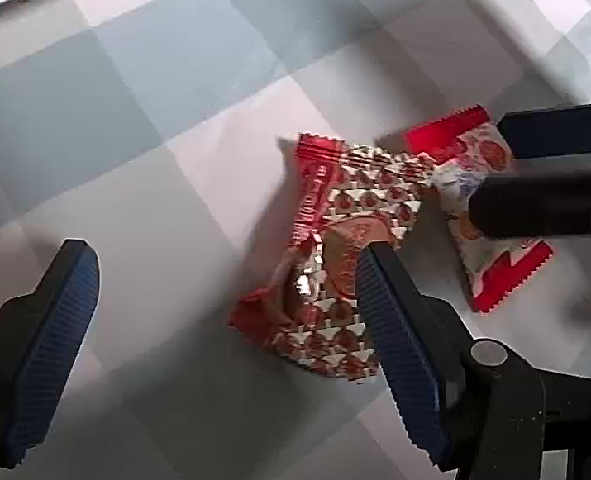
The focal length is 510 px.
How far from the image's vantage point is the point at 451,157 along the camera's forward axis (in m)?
0.174

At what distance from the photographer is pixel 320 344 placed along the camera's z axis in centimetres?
14.6

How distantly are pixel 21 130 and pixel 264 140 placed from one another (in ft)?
0.267

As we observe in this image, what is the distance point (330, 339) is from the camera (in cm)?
14.7

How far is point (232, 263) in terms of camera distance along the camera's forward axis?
157 mm

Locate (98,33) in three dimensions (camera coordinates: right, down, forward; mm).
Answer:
(-70, -72, 161)

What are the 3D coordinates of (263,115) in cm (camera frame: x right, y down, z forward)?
(-1.1, -4.3, 17.3)

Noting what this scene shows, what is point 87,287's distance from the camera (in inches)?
4.30

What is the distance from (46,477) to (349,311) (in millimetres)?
100

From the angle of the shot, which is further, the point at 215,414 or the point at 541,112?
the point at 541,112

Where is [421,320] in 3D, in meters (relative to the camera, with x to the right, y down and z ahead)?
(0.023, 0.015, 0.092)

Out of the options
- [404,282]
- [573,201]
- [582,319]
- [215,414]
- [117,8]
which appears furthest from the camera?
[582,319]

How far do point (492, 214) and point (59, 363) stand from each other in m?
0.117

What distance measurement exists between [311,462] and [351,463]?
0.013 m

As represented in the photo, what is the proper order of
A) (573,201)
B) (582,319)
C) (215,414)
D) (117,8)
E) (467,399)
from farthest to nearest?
1. (582,319)
2. (117,8)
3. (215,414)
4. (573,201)
5. (467,399)

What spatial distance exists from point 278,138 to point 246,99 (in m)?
0.018

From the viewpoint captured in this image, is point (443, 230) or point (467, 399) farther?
point (443, 230)

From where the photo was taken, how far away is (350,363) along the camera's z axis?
0.483ft

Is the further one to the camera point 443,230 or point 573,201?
point 443,230

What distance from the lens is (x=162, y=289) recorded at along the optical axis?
0.486 ft

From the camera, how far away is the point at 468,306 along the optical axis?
0.177 meters

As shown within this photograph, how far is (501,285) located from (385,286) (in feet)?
0.298

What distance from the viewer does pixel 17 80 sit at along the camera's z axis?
14.8 cm
